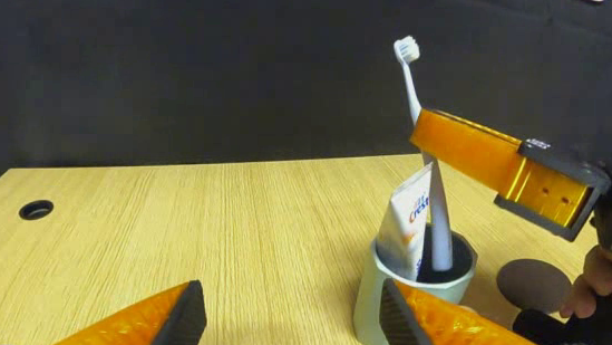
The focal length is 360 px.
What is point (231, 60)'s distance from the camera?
48.2 centimetres

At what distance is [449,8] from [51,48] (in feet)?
2.054

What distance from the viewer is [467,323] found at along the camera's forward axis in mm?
109

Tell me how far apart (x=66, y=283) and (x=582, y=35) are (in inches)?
38.25

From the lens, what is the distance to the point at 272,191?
519 millimetres

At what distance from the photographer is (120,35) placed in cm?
42.8

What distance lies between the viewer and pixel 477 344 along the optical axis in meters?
0.094

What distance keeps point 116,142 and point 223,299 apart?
0.360 metres

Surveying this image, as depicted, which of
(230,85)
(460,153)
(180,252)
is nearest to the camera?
(460,153)

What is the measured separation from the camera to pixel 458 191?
20.72 inches

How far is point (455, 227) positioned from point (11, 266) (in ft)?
1.884

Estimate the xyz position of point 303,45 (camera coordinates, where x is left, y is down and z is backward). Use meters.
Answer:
(0.002, -0.207, -0.484)

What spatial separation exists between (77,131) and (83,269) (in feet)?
0.951

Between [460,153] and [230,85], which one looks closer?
[460,153]

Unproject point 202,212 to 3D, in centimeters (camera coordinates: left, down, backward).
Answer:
(13.8, 6.3, -46.2)

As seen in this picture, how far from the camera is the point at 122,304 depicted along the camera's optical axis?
30.1cm

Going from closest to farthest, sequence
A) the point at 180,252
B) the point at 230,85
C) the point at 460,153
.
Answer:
the point at 460,153, the point at 180,252, the point at 230,85

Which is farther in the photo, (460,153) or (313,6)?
(313,6)

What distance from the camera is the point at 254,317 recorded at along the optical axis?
312 mm

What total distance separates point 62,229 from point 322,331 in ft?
1.174

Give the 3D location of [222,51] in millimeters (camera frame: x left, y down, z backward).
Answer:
(119, -194, -471)

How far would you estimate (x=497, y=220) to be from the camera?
0.457 meters

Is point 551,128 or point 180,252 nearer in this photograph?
point 180,252
